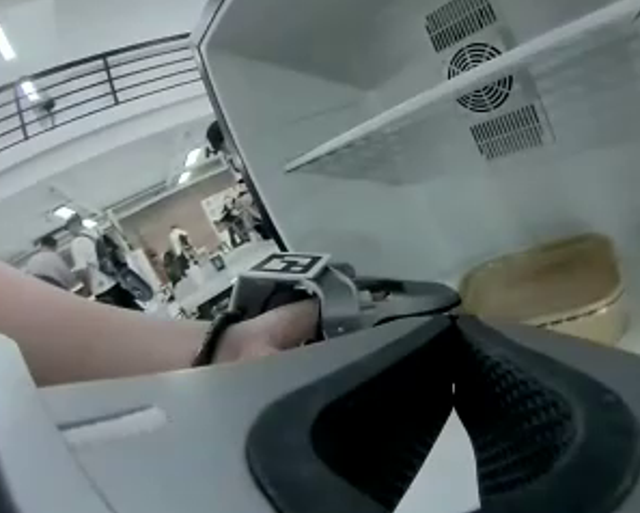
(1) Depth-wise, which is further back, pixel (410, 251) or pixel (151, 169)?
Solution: pixel (151, 169)
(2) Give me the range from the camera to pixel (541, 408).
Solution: 65 millimeters
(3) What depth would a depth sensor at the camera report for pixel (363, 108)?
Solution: 421 millimeters
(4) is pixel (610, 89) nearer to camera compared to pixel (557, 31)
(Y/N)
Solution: N
